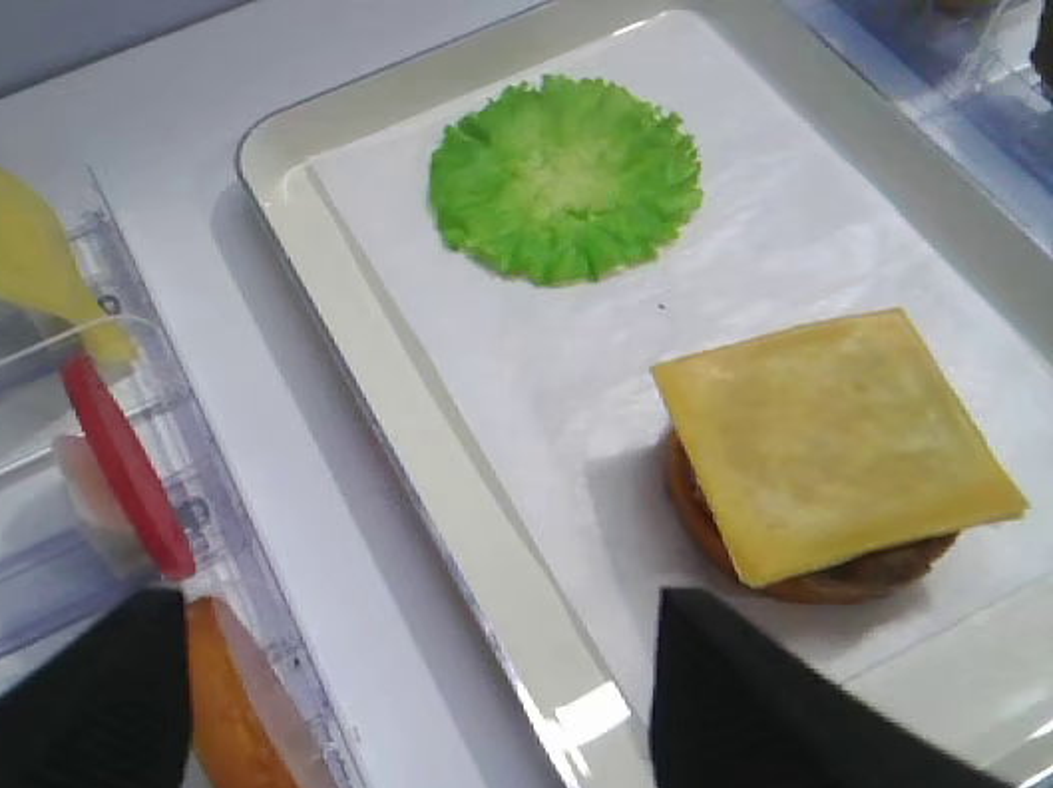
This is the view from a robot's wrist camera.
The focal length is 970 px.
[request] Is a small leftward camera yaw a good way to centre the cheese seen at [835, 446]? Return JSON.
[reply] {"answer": "no"}
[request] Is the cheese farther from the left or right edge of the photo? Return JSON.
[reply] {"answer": "left"}
